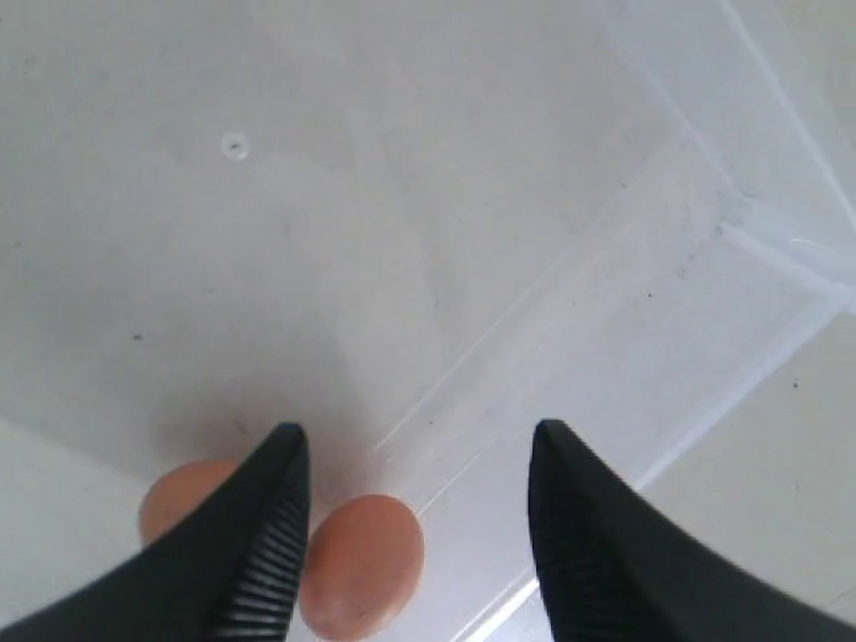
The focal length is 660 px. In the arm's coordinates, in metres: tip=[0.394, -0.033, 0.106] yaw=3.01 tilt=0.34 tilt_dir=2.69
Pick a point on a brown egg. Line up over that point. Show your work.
Brown egg: pixel (182, 488)
Spot straight below the gripper: (311, 241)
Error right in the image ≈ -0.048 m
Error up in the image ≈ -0.062 m
Image right, in the arm's axes = (cos(yaw), sin(yaw)) = (cos(3.01), sin(3.01)) = (-0.991, 0.131)
Image up, in the arm's axes = (-sin(yaw), cos(yaw)) = (-0.131, -0.991)
Move = error right * image right + error up * image up = -0.048 * (-0.991, 0.131) + (-0.062) * (-0.131, -0.991) = (0.056, 0.055) m
New position = tip + move = (0.394, -0.033) + (0.056, 0.055) = (0.450, 0.022) m
Length of the move = sqrt(0.056^2 + 0.055^2) = 0.078 m
Lined up before the move (within 0.02 m)? 0.078 >= 0.02, so no
